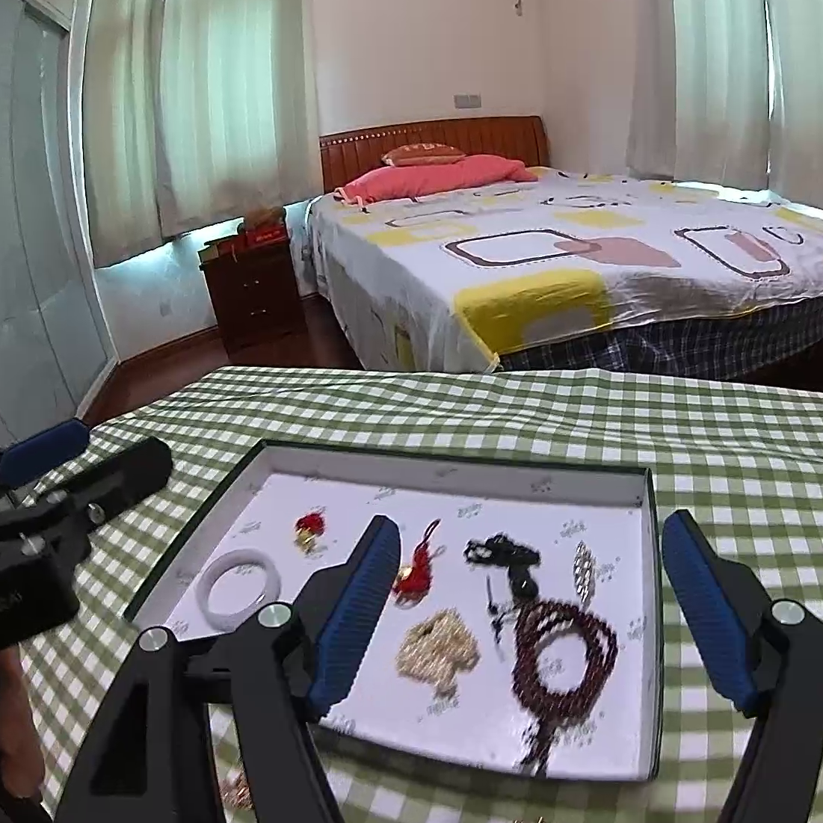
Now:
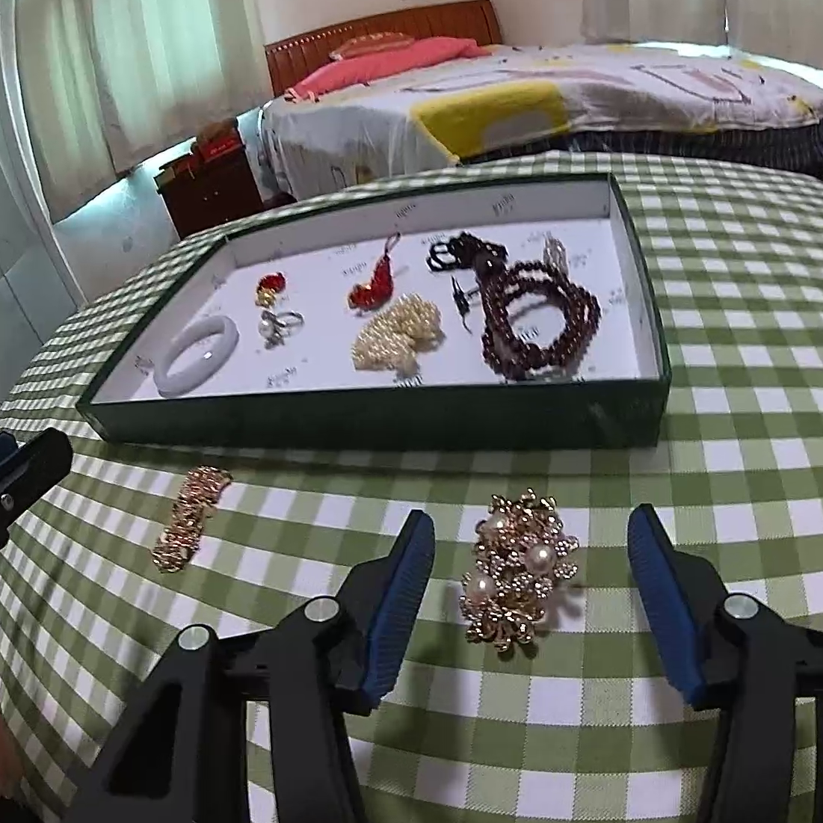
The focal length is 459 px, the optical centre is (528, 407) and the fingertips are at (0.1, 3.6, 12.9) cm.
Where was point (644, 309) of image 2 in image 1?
[654, 671]
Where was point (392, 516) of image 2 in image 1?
[434, 818]
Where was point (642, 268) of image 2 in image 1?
[659, 616]
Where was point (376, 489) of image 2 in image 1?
[420, 794]
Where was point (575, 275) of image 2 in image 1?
[601, 594]
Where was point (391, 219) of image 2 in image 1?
[431, 476]
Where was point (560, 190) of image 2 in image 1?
[596, 479]
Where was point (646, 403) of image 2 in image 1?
[635, 781]
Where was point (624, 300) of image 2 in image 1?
[640, 637]
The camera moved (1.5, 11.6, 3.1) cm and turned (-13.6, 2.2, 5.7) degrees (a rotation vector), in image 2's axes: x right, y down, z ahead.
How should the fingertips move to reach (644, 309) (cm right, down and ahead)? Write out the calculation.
Match in image 1: (654, 671)
Lens distortion: too large to triangulate
Estimated depth ≈ 17.6 cm
Right of the camera ≈ 4.6 cm
Down from the camera ≈ -3.9 cm
Offset = (right, down, depth) - fingertips = (4.6, -3.9, 17.6) - (0.1, 3.6, 12.9) = (4.5, -7.5, 4.7) cm
Is that point where the fingertips would close? no
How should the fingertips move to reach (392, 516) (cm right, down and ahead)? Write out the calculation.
Match in image 1: (434, 818)
Lens distortion: too large to triangulate
Estimated depth ≈ 15.1 cm
Right of the camera ≈ -4.7 cm
Down from the camera ≈ 3.8 cm
Offset = (right, down, depth) - fingertips = (-4.7, 3.8, 15.1) - (0.1, 3.6, 12.9) = (-4.8, 0.2, 2.2) cm
Is that point where the fingertips would close? no
